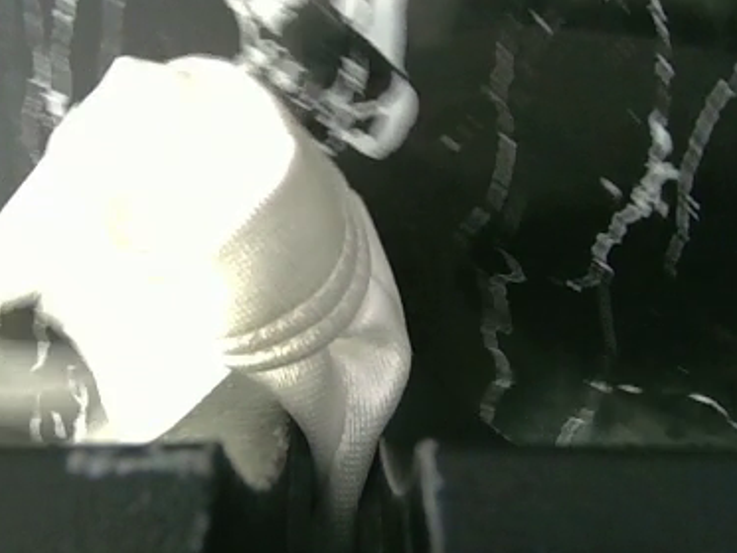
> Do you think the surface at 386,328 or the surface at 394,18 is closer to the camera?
The surface at 386,328.
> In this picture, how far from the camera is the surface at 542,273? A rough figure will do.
0.15 m.
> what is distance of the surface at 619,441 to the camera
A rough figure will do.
0.15 m.
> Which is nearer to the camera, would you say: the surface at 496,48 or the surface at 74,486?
The surface at 74,486.
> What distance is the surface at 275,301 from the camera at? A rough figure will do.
0.10 m.
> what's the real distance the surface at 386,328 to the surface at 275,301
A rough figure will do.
0.02 m.
